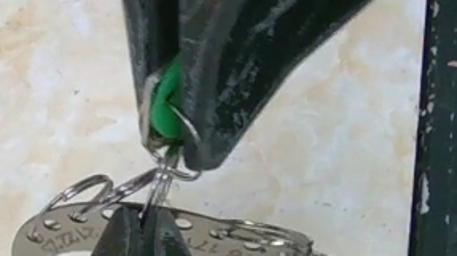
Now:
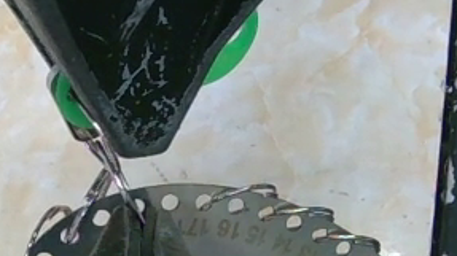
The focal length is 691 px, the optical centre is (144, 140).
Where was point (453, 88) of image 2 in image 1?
[426, 112]
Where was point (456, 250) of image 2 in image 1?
[431, 255]
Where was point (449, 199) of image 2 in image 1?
[424, 209]
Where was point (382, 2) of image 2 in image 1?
[361, 35]
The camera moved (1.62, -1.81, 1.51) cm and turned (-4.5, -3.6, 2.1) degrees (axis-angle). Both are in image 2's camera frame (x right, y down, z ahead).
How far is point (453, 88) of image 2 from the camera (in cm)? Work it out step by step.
Same point in image 1: (426, 112)
Lens distortion: small
Without the rotation = (426, 112) rotated by (4.5, 3.6, -2.1) degrees = (478, 44)
Parallax in y = 44 − 88 = -44 px
Pixels from centre = 44 − 140 = -96 px
Depth = (focal length × move down − pixels from centre × move ahead) ÷ parallax = (691 × (-1.81) − (-96) × 1.51) ÷ (-44) = (-1250.71 − (-144.96)) ÷ (-44) = -1105.75 ÷ (-44) = 25.1 cm
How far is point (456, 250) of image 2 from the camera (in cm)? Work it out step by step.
Same point in image 1: (431, 255)
Lens distortion: small
Without the rotation = (431, 255) rotated by (4.5, 3.6, -2.1) degrees = (483, 191)
Parallax in y = 191 − 250 = -59 px
Pixels from centre = 191 − 140 = 51 px
Depth = (focal length × move down − pixels from centre × move ahead) ÷ parallax = (691 × (-1.81) − 51 × 1.51) ÷ (-59) = (-1250.71 − 77.01) ÷ (-59) = -1327.72 ÷ (-59) = 22.5 cm
